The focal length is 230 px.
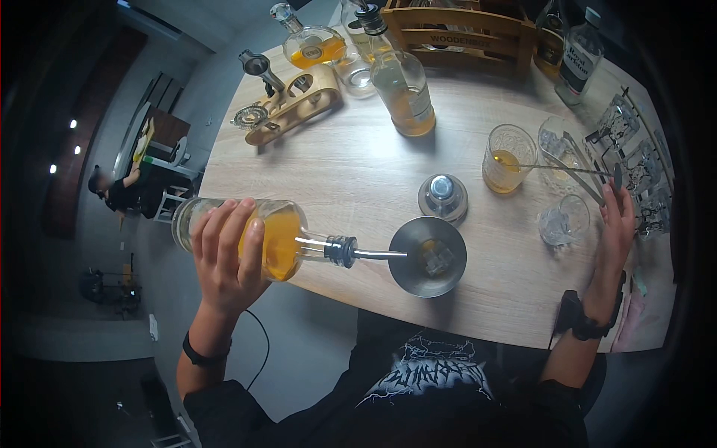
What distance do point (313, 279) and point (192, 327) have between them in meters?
0.26

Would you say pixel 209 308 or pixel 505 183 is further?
pixel 505 183

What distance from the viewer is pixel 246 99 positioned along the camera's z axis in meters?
0.68

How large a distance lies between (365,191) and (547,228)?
0.34 metres

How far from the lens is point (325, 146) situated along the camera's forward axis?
483 mm

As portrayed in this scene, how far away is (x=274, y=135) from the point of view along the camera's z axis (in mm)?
549

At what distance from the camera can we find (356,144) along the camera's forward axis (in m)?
0.45

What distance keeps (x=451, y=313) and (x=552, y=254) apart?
0.21 meters

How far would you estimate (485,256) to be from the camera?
319 mm

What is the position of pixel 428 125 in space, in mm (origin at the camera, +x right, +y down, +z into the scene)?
(168, -197, 372)

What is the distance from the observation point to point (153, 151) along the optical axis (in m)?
1.52

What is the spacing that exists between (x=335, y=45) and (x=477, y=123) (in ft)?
1.28

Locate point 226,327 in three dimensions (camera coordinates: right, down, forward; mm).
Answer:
(-149, 127, 260)

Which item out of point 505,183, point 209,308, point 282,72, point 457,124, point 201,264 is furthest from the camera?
point 282,72

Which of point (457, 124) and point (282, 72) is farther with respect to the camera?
point (282, 72)

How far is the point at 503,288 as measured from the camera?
0.966ft

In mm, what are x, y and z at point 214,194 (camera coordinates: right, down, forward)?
(-387, -117, 640)

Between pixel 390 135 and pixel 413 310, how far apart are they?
0.33 metres

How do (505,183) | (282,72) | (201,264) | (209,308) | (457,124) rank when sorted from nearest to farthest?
(201,264) → (209,308) → (505,183) → (457,124) → (282,72)

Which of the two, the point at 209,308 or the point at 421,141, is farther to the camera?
the point at 421,141

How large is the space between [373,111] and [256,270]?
16.24 inches

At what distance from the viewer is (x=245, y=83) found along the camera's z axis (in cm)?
68.7

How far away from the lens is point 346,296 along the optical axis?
1.379 feet
